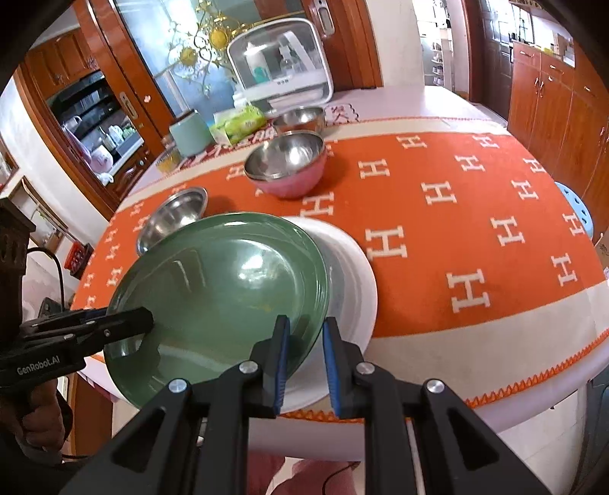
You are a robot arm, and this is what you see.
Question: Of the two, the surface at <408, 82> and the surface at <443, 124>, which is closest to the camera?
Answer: the surface at <443, 124>

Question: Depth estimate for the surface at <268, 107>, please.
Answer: approximately 57.4 centimetres

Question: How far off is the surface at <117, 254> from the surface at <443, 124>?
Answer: approximately 79.7 centimetres

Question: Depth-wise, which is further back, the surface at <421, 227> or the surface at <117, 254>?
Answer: the surface at <117, 254>

